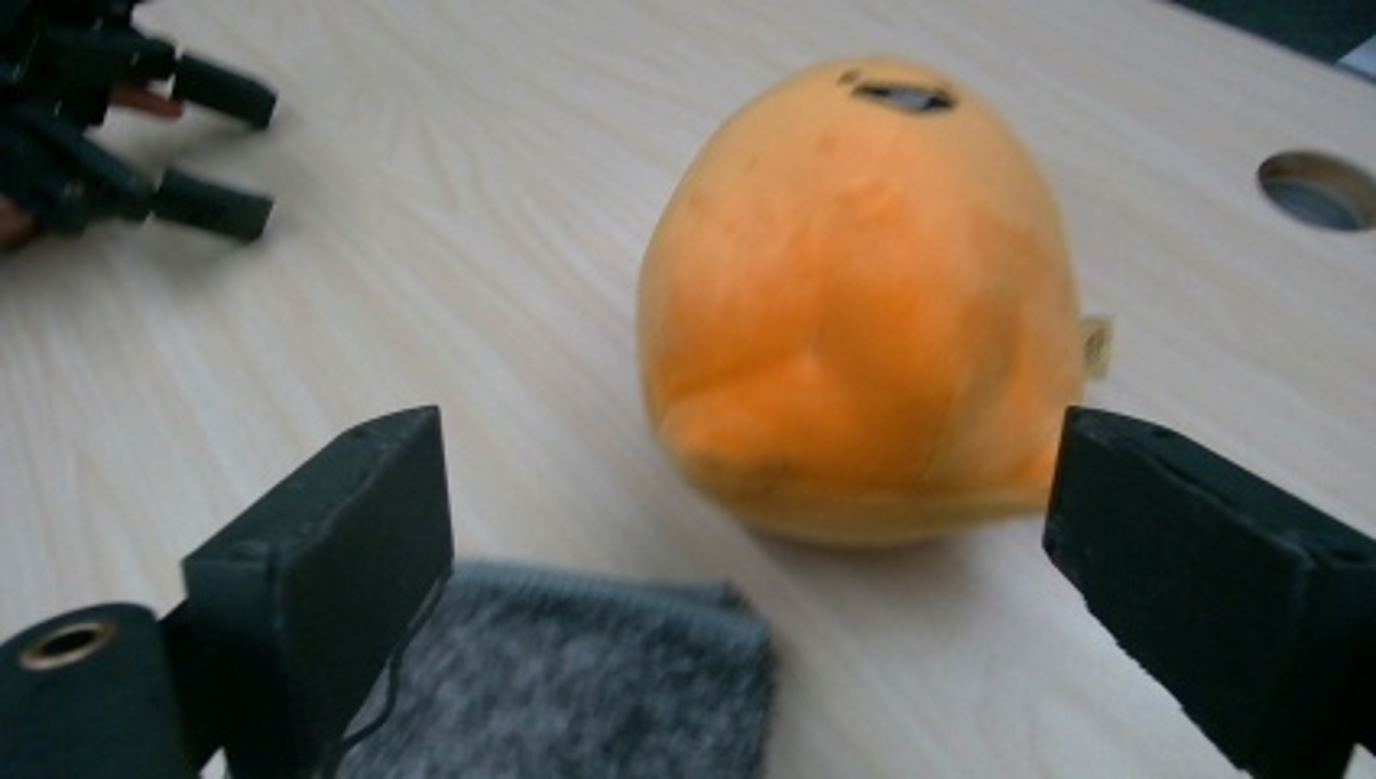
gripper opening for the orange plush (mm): 111
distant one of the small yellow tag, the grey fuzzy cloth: small yellow tag
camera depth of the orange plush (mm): 157
